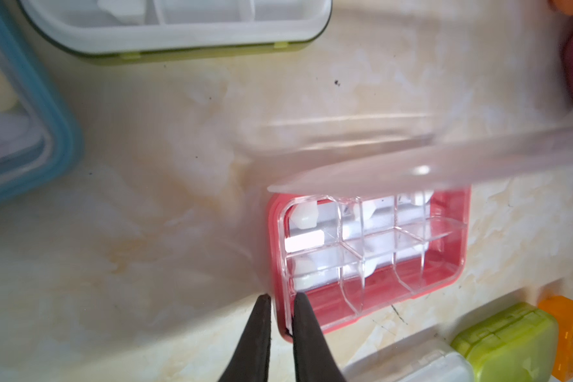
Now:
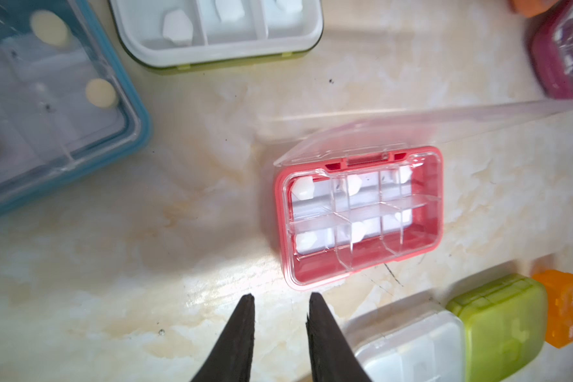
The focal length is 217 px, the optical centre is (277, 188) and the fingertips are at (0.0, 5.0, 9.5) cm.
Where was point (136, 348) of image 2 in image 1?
out of view
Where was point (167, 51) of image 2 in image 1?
[103, 31]
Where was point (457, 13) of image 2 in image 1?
[490, 5]
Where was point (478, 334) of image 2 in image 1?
[487, 376]
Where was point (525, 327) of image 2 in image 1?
[535, 365]
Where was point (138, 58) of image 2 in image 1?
[56, 39]
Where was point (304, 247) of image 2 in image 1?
[302, 286]
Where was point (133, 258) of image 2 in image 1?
[64, 316]
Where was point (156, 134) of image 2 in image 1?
[92, 150]
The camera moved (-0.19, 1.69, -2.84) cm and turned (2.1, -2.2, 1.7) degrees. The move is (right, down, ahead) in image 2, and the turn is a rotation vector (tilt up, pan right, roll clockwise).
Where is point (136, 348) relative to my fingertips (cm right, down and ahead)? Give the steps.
In image 1: out of view, so can't triangulate
Estimated depth ≈ 11.6 cm
Right of the camera ≈ -7.6 cm
Down from the camera ≈ 8.1 cm
Offset = (right, down, depth) − fingertips = (-7.6, 8.1, 11.6) − (0.0, 5.0, 9.5) = (-7.6, 3.1, 2.1) cm
Between the fingers? no
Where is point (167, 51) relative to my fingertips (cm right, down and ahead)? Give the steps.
In image 1: (103, 31)
Lens distortion: small
Corrected for the turn = (103, 31) rotated by (-2.1, 2.2, -1.7) degrees = (116, 52)
Shift in x = 116 − 167 = -51 px
Pixels from centre = 116 − 277 = -161 px
Depth = (focal length × move right − pixels from centre × move ahead) / shift = (217 × (-0.19) − (-161) × (-2.84)) / (-51) = (-41.23 − 457.24) / (-51) = -498.47 / (-51) = 9.8 cm
Right of the camera ≈ -5.0 cm
Down from the camera ≈ -5.8 cm
Offset = (right, down, depth) − fingertips = (-5.0, -5.8, 9.8) − (0.0, 5.0, 9.5) = (-5.0, -10.8, 0.3) cm
Between the fingers? no
